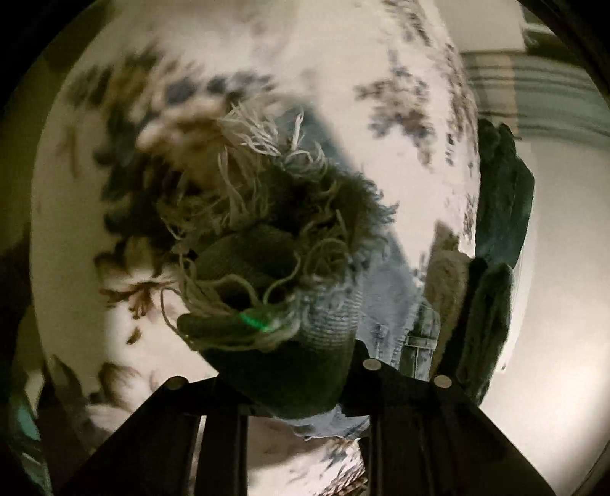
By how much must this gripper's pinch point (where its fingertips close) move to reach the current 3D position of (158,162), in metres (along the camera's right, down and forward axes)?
(-0.105, -0.102, 0.001)

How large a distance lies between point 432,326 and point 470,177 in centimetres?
71.4

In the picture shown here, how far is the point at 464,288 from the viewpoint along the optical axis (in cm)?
37.4

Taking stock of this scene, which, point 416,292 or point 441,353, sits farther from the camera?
point 441,353

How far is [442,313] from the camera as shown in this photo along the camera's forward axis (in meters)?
0.40

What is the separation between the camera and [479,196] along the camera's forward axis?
0.90 meters

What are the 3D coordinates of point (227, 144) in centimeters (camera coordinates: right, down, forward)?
(-5.8, -8.3, 14.9)

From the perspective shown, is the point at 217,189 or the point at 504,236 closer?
the point at 217,189

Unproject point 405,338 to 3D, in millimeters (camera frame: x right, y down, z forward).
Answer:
(124, 102, 265)

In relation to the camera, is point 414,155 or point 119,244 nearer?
point 119,244

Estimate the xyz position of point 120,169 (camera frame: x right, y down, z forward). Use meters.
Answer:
(-0.128, -0.060, 0.113)

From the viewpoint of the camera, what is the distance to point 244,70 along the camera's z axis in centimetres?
14.6

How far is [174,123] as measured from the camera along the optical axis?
0.13 metres

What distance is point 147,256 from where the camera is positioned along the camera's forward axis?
5.39 inches

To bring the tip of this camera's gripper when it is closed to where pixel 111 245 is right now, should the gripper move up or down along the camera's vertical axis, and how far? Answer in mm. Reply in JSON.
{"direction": "up", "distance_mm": 43}

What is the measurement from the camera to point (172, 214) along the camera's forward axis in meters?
0.14

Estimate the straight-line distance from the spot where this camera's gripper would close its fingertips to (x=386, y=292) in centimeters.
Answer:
14.8

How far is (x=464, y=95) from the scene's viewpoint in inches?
24.87

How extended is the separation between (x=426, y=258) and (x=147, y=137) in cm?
46.2

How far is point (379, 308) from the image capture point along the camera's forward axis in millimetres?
243

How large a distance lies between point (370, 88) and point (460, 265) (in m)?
0.36

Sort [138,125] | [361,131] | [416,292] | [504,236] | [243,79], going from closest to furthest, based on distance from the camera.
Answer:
[138,125] < [243,79] < [361,131] < [416,292] < [504,236]

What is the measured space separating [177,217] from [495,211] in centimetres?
126.7

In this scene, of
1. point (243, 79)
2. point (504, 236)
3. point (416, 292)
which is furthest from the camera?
point (504, 236)

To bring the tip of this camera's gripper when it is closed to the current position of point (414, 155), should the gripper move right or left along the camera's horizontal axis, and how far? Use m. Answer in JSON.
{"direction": "right", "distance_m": 0.175}

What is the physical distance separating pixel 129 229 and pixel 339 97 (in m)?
0.23

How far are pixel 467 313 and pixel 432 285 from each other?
9.4 centimetres
